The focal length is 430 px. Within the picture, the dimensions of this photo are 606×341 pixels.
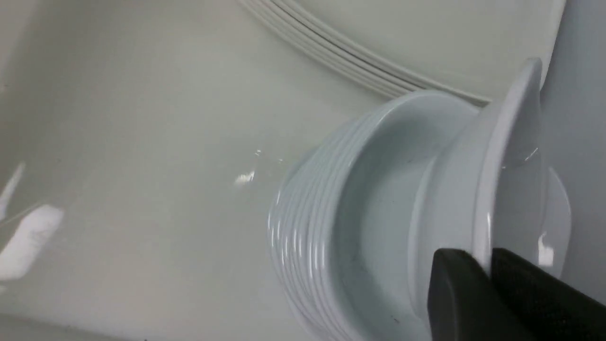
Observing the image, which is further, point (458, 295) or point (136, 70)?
point (136, 70)

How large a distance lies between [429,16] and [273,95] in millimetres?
123

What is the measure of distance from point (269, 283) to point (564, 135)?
21.6 centimetres

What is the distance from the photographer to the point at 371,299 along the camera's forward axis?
0.202 m

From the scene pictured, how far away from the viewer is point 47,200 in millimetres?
246

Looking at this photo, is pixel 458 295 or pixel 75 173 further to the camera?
pixel 75 173

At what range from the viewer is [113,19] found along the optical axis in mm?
277

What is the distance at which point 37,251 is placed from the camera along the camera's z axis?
9.48 inches

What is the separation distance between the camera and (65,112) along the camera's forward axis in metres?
0.256

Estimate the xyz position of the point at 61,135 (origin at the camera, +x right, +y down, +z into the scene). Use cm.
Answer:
(-14.4, -2.4, 25.3)

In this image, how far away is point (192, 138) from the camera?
27.5 cm

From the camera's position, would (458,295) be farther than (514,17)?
No

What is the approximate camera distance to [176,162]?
10.60 inches

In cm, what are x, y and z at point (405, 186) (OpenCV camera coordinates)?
(5.0, 0.5, 21.3)

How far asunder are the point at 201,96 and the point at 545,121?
23.7 cm

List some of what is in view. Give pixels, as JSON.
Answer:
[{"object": "small greyish-white dish", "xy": [511, 166]}]

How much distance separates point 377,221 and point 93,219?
0.163m

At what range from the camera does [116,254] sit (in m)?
0.250
